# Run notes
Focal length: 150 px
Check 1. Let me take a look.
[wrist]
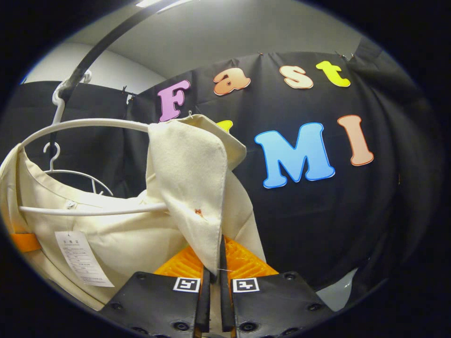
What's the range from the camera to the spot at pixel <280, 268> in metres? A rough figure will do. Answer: Roughly 0.66 m.
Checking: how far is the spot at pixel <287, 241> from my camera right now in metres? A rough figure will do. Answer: Roughly 0.67 m.
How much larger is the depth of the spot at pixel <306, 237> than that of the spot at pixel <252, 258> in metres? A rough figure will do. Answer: Roughly 0.55 m.
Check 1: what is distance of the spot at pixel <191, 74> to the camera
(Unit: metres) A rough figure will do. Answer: Roughly 0.85 m.
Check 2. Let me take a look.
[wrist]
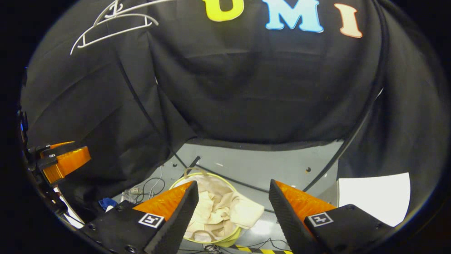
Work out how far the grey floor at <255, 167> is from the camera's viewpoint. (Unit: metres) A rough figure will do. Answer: Roughly 1.30 m.
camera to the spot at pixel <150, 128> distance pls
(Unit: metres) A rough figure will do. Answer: Roughly 1.46 m.
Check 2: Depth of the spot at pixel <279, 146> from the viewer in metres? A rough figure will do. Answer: Roughly 1.33 m.
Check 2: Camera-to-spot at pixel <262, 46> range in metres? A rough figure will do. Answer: Roughly 0.77 m.
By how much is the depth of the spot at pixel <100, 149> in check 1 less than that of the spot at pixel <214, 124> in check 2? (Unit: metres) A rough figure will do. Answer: 0.51 m.
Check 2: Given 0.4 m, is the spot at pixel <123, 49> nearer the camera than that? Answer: Nope.
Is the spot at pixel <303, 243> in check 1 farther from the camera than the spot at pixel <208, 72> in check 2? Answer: Nope.
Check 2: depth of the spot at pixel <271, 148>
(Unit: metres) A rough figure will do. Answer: Roughly 1.35 m.
